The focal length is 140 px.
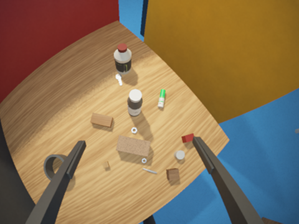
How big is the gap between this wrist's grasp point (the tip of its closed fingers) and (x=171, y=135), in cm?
34.4

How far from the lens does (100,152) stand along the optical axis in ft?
1.324

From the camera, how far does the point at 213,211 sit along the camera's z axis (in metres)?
1.097

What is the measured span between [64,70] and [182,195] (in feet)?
4.398

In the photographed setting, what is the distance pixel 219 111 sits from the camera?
746mm

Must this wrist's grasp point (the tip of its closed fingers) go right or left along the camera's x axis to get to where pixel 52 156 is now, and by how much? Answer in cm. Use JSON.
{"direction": "left", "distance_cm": 28.4}

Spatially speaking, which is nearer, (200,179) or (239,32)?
(239,32)

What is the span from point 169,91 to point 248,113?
157.0cm

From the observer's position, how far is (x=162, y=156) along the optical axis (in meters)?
0.426

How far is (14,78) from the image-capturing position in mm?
378

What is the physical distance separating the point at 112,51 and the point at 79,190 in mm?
537

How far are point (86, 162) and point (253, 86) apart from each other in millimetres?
693

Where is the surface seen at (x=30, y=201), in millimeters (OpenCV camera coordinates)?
(-481, 373, 325)

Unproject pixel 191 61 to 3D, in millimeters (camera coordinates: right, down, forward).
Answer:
(229, -272, 697)

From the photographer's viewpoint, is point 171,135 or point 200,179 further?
point 200,179

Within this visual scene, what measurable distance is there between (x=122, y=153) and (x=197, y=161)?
0.254 metres

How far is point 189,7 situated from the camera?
18.05 inches

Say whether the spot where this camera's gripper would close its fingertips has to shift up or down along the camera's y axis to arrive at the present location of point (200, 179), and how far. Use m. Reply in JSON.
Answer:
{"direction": "down", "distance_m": 0.631}

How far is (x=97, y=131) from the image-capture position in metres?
0.421

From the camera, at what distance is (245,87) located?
1.652 ft

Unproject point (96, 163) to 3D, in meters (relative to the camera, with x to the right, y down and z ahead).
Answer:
(-0.166, 0.165, 0.391)

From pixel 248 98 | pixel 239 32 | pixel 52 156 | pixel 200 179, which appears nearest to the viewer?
pixel 52 156

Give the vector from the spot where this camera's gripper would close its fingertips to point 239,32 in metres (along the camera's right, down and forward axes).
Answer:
(0.342, -0.314, 0.250)

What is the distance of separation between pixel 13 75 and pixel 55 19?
295 millimetres

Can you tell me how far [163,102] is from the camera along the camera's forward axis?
1.513ft

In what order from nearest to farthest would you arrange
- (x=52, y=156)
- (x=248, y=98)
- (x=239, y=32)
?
(x=52, y=156) < (x=239, y=32) < (x=248, y=98)
